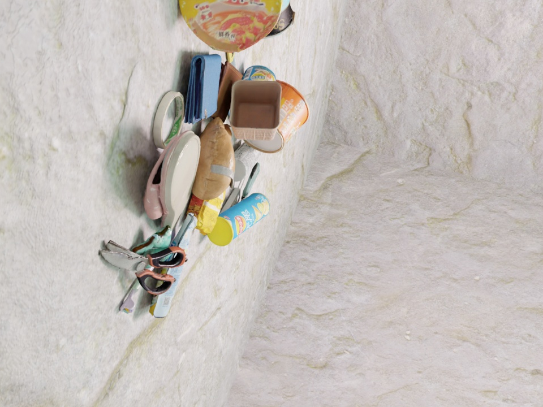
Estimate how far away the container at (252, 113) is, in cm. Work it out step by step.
Edges: (256, 80), (256, 140)
True span ≈ 11.4 cm
Apparent span = 140 − 80 = 60 px
Focal length ≈ 520 px
Distance = focal length × true span / apparent span = 520 × 11.4 / 60 = 98.8 cm
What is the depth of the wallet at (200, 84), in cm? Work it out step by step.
Edges: (205, 54), (197, 122)
True span ≈ 10.9 cm
Apparent span = √((205 − 197)² + (122 − 54)²) = 68 px
Distance = focal length × true span / apparent span = 520 × 10.9 / 68 = 83.4 cm
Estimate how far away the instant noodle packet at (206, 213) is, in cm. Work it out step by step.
Edges: (224, 191), (203, 234)
True span ≈ 9.7 cm
Apparent span = √((224 − 203)² + (234 − 191)²) = 48 px
Distance = focal length × true span / apparent span = 520 × 9.7 / 48 = 105.1 cm
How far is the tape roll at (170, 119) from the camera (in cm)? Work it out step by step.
Edges: (173, 91), (162, 149)
True span ≈ 8.8 cm
Apparent span = √((173 − 162)² + (149 − 91)²) = 59 px
Distance = focal length × true span / apparent span = 520 × 8.8 / 59 = 77.6 cm
